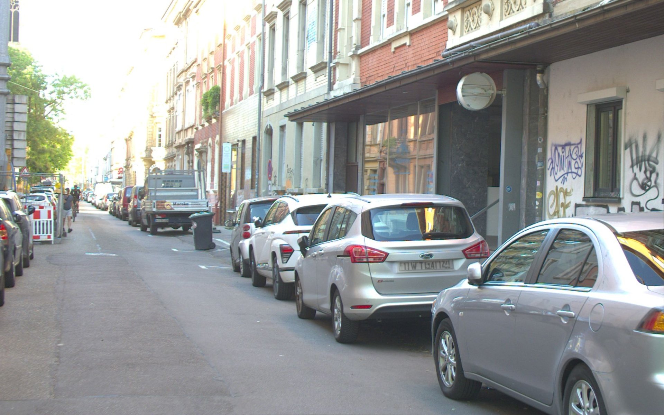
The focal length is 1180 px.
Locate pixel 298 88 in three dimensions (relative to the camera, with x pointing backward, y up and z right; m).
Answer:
(-38.50, 3.71, -1.01)

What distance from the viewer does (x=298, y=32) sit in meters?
39.8

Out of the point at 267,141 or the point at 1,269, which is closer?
the point at 1,269

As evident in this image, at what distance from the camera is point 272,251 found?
19401 millimetres

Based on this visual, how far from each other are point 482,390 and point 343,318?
4.03m

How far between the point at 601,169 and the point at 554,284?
8689mm

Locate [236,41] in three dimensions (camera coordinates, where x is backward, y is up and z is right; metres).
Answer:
(-55.24, 7.50, -4.36)

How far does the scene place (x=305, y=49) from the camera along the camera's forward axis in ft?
123

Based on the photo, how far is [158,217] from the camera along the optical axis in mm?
46338

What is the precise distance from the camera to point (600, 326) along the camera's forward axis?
6.57 meters

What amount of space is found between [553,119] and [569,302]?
33.8 ft

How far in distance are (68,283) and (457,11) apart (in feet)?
27.6

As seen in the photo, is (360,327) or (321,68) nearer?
(360,327)

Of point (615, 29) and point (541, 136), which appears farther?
point (541, 136)

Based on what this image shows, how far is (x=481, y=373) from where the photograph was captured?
8824 millimetres

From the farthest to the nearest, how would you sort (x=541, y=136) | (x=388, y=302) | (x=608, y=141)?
(x=541, y=136) > (x=608, y=141) > (x=388, y=302)

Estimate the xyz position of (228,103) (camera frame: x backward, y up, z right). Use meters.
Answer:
(-56.64, 4.75, -4.85)

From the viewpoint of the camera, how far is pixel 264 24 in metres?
46.3

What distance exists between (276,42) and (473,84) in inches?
1031

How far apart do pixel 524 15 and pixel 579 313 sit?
12.4 meters

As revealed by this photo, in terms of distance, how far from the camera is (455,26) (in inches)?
877

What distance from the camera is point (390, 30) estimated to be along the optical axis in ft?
90.8

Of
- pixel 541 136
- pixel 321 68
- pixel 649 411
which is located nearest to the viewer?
pixel 649 411
